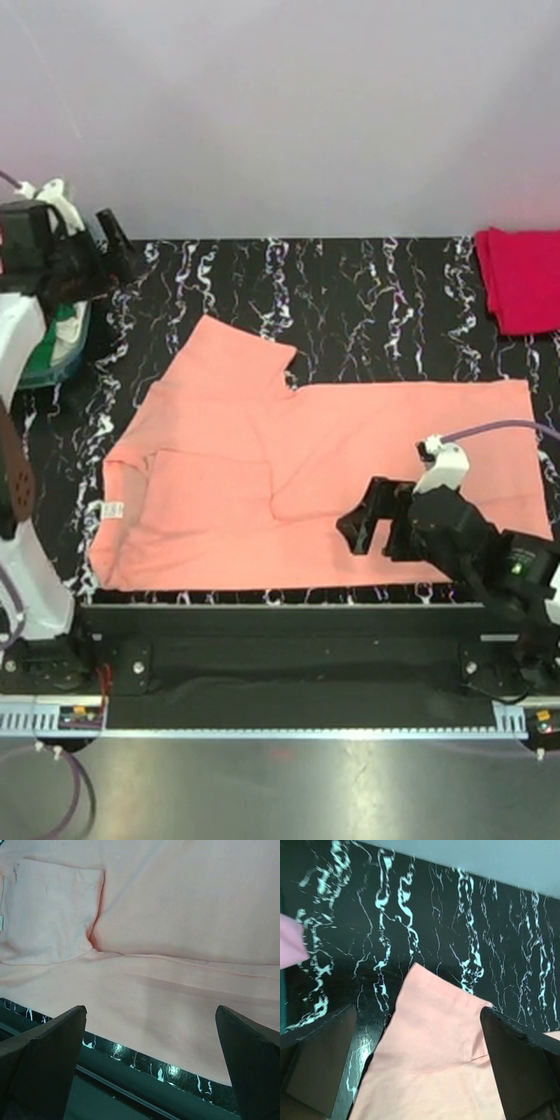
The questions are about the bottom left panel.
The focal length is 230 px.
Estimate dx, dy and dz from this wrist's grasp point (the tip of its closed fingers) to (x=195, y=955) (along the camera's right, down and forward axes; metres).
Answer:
(0.045, -0.044, 0.063)

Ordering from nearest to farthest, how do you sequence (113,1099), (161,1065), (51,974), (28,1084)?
(28,1084) < (161,1065) < (113,1099) < (51,974)

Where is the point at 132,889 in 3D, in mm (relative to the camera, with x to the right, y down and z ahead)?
(-8, -99, 250)

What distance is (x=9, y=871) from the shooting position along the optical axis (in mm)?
378

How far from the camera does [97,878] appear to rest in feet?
0.892

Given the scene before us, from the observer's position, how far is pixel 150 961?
0.756ft

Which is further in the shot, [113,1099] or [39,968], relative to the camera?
[39,968]

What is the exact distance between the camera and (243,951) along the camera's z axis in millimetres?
188

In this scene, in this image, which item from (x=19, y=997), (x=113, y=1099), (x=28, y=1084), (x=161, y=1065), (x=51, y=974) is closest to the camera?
(x=28, y=1084)

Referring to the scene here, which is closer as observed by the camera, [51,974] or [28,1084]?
[28,1084]

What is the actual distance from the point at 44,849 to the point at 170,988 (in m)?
0.281

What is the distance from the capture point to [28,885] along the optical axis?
351 millimetres

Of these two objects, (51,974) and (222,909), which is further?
(51,974)

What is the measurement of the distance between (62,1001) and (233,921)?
0.229 metres

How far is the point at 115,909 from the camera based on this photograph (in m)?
0.262

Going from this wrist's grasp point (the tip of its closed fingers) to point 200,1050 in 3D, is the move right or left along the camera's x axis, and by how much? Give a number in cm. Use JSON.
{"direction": "right", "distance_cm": 4.9}

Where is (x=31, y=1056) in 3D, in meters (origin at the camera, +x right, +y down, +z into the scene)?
(-0.040, 0.028, 0.085)

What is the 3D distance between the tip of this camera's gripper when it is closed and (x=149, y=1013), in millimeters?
86

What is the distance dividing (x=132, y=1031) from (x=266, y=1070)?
0.571 feet

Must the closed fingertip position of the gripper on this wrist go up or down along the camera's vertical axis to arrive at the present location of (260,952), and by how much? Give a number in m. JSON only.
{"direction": "up", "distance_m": 0.044}

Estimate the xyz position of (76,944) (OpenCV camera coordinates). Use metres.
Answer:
(-0.077, -0.043, 0.284)

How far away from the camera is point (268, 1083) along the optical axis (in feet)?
0.264

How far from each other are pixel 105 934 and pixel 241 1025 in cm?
19.9

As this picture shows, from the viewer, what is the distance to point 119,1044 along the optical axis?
25.5 cm

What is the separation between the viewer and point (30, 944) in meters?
0.348

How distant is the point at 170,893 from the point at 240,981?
10.9 cm

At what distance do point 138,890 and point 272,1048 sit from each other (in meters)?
0.213
